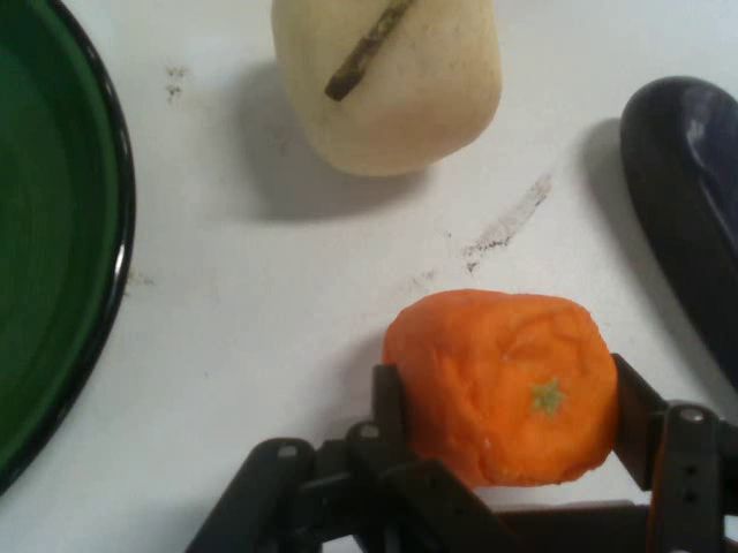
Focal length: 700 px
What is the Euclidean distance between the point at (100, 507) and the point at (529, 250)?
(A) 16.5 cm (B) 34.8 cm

A

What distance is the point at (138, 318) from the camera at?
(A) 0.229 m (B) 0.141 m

A

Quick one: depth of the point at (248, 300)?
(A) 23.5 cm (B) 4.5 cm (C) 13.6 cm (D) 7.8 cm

A

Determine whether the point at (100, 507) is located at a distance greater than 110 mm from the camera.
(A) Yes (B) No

A

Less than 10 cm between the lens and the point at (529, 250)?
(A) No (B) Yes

A

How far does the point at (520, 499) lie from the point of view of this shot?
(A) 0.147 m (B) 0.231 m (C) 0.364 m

B

